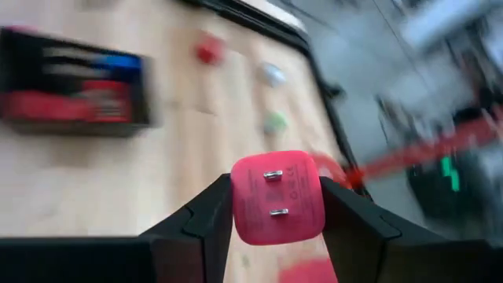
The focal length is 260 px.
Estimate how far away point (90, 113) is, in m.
0.291
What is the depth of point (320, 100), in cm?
66.5
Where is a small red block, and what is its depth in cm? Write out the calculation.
Position in the image: (292, 192)
Opposite edges: (269, 152), (284, 243)
Size in the image = √((284 − 269)² + (243 − 152)²) = 92 px
Actual size ≈ 3.3 cm
Depth = focal length × actual size ÷ size in the image = 260 × 3.3 ÷ 92 = 9.3 cm
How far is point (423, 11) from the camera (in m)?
4.075
